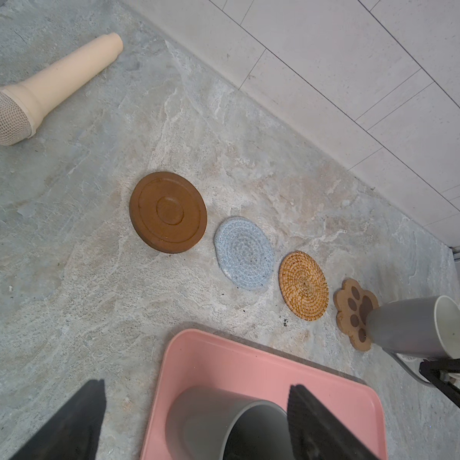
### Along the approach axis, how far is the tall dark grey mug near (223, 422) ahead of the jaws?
5.5 centimetres.

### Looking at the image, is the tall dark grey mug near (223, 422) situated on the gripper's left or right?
Right.

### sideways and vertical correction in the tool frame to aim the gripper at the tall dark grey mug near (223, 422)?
1.9 centimetres to the right, 11.7 centimetres down.

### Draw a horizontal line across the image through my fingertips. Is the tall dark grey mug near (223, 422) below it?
Yes.

